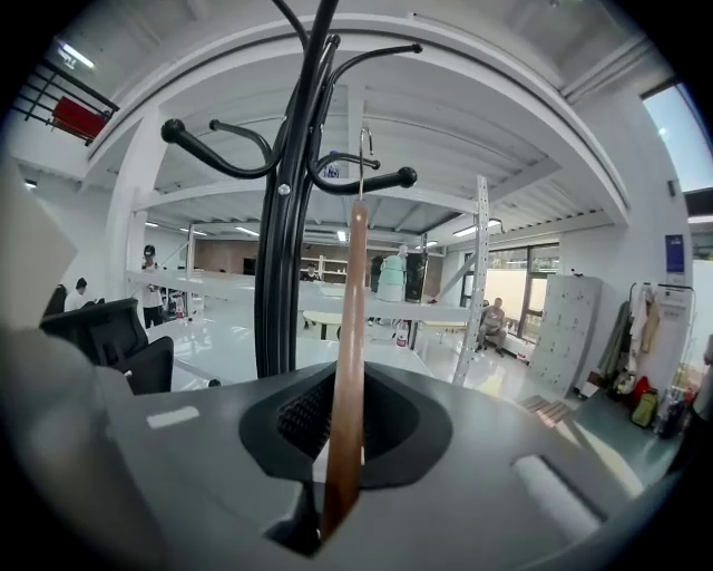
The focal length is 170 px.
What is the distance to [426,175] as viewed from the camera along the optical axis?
186.2cm

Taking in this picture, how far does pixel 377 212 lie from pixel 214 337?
1.283m

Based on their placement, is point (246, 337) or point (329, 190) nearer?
point (329, 190)

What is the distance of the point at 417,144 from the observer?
1347 millimetres

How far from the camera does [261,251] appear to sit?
6.46 inches

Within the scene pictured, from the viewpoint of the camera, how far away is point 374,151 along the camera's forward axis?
5.070ft

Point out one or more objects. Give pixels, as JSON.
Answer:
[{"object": "hanger", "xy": [351, 335]}]

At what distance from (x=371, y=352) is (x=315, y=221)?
948mm

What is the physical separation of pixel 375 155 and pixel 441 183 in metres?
1.001

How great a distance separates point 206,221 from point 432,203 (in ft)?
5.190

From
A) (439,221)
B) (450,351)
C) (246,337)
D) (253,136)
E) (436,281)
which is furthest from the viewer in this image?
(436,281)

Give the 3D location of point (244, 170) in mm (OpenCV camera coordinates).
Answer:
(-115, -113, 136)

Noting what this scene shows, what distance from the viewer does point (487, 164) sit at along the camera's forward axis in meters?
1.344

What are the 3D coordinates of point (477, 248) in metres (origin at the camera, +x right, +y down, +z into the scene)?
(0.468, -0.125, 0.566)

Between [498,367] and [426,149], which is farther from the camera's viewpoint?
[498,367]

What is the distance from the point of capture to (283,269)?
0.165 m

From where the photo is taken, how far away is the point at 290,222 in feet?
0.538

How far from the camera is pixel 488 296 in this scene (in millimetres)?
3763
